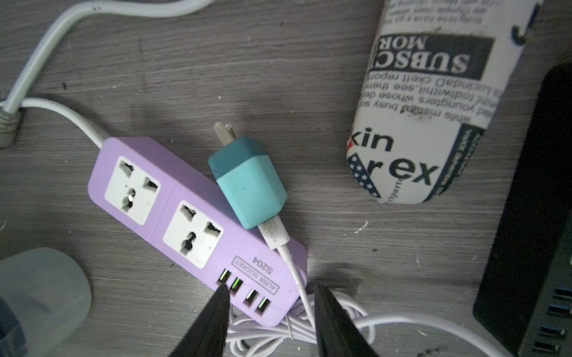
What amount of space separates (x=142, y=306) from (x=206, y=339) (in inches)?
6.90

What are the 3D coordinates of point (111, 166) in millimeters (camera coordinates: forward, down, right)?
(132, -8, -108)

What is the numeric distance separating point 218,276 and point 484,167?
0.180 metres

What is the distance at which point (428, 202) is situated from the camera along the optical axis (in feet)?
0.435

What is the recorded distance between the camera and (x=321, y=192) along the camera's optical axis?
143mm

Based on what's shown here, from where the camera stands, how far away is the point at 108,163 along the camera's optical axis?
0.132 m

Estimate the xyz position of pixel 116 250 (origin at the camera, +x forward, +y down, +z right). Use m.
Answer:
(0.184, 0.061, -0.146)

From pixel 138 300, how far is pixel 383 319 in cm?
21.0

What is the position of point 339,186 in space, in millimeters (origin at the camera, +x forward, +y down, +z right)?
(140, 4, 45)

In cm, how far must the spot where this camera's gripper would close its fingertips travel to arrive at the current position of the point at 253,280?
3.6

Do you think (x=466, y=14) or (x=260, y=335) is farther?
(x=260, y=335)

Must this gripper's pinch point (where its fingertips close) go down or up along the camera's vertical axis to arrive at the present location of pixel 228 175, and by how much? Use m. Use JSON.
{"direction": "up", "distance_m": 0.053}

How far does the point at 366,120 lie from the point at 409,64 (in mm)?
28

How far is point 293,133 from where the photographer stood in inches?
5.50

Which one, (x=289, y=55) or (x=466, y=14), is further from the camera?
(x=289, y=55)

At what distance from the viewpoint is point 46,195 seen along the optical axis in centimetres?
18.7

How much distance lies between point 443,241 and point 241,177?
5.53 inches

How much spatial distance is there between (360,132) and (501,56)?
6.0 cm

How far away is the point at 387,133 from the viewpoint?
0.320 ft

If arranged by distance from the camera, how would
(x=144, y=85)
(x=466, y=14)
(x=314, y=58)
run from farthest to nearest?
(x=144, y=85) > (x=314, y=58) > (x=466, y=14)

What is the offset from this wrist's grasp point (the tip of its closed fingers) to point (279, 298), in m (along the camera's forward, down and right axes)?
(0.031, 0.019, 0.002)

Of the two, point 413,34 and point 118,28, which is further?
point 118,28

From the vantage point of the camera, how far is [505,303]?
12.1 cm

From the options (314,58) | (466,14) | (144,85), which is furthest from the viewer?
(144,85)

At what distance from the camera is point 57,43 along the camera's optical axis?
159 mm

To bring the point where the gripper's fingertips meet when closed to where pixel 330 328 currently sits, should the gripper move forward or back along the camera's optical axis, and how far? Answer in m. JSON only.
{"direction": "back", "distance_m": 0.025}

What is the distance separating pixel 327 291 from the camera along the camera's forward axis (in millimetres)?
84
